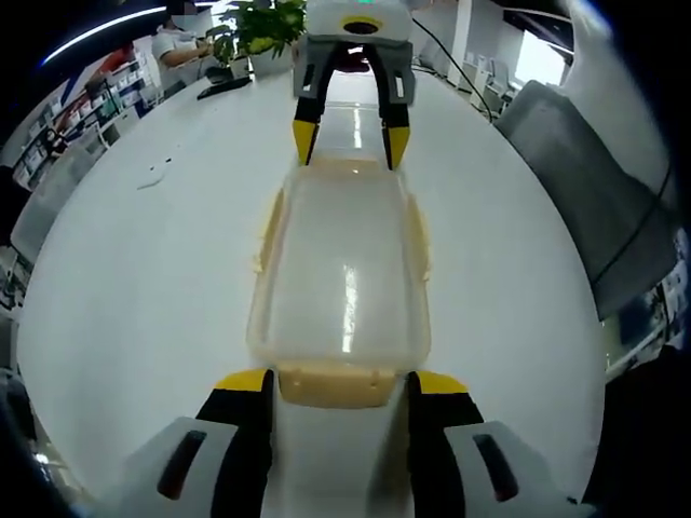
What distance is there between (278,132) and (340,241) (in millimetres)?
206

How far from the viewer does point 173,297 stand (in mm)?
143

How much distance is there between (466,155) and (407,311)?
23.8 centimetres

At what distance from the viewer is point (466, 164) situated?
0.232m

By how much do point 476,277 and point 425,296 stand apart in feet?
0.160

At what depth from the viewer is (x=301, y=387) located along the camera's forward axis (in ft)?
0.352

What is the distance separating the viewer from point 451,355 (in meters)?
0.127

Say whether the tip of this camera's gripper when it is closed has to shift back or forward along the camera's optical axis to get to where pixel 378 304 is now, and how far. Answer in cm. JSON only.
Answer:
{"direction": "forward", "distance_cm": 2.0}

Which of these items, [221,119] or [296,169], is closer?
[296,169]

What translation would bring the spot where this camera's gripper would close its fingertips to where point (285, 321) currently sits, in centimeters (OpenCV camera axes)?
(-3.3, -1.7, 1.3)

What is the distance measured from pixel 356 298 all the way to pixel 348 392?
0.060 metres

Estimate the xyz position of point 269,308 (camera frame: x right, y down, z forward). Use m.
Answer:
(-0.047, 0.026, 0.141)

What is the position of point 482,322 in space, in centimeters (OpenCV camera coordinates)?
(9.9, 3.9, 13.7)

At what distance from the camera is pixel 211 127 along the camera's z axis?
11.52 inches

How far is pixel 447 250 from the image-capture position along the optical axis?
166mm

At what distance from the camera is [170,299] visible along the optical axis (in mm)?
142

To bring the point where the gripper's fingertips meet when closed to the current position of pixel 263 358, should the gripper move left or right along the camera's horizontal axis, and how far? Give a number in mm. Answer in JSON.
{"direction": "left", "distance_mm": 45}

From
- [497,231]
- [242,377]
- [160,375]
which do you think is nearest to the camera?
[242,377]

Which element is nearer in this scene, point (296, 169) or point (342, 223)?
point (342, 223)

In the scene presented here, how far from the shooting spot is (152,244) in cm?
16.8

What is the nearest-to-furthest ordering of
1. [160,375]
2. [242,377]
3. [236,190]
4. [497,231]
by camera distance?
[242,377] < [160,375] < [497,231] < [236,190]

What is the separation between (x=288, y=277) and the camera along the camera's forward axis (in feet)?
0.500

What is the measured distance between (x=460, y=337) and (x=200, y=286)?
0.189 meters

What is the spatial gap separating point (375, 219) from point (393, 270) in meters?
0.047

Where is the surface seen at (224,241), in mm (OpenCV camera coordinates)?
(-97, -21, 168)

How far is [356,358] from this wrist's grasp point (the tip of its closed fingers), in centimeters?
1.1
